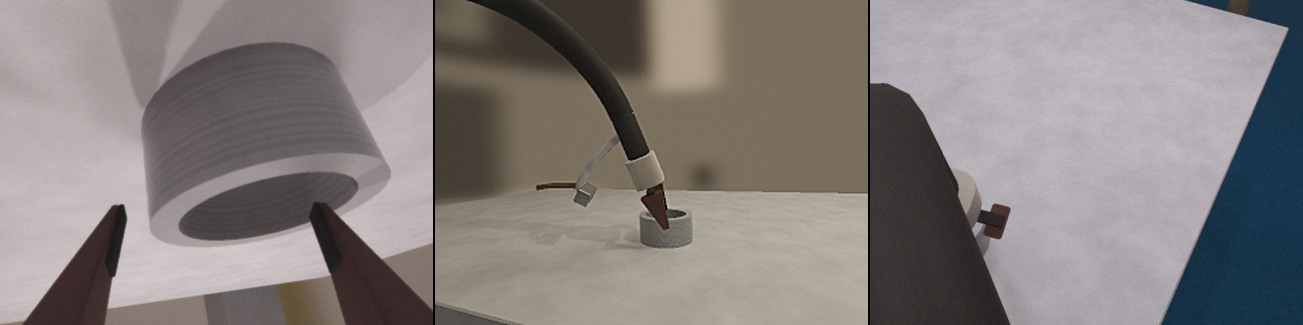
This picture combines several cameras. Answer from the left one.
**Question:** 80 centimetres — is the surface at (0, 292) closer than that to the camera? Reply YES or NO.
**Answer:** YES

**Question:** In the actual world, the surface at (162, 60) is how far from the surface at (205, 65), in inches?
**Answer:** 0.6 inches

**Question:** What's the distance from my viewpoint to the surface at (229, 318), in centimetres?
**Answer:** 255.1 centimetres

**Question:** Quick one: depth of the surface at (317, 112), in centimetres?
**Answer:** 10.0 centimetres

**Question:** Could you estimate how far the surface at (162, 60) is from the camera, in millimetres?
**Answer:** 110 millimetres

